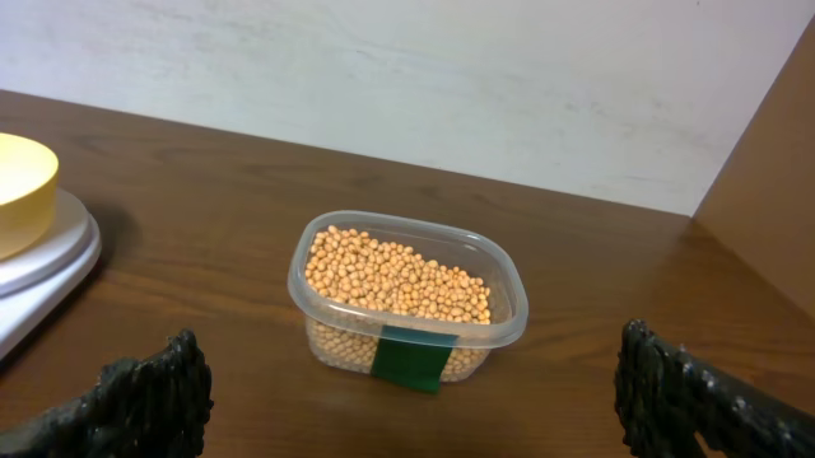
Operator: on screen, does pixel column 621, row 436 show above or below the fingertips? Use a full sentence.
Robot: Pixel column 621, row 436 appears below the fingertips in the picture.
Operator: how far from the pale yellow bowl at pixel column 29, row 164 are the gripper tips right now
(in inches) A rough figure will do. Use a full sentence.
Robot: The separation between the fingertips and the pale yellow bowl at pixel column 29, row 164 measures 13 inches.
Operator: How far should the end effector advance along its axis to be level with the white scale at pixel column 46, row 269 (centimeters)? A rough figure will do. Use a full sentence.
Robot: The remaining forward travel before the fingers are even with the white scale at pixel column 46, row 269 is 16 centimeters.
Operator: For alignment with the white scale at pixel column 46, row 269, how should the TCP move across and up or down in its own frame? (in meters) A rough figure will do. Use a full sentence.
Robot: Aligning the claw with the white scale at pixel column 46, row 269 in the end effector's frame takes 0.23 meters to the left and 0.06 meters down.
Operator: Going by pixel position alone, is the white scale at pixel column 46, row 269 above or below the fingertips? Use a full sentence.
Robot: In the image, the white scale at pixel column 46, row 269 is above the fingertips.
